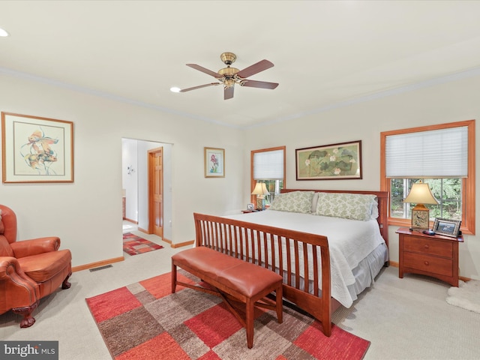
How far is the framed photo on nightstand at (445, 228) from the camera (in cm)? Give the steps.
Opposite edges: (433, 226), (460, 229)
Actual size ≈ 33.9 cm
Apparent size = √((460 − 433)² + (229 − 226)²) = 27 px
Focal length ≈ 230 px
Distance from the camera = focal length × actual size ÷ apparent size = 230 × 33.9 ÷ 27 = 288.8 cm
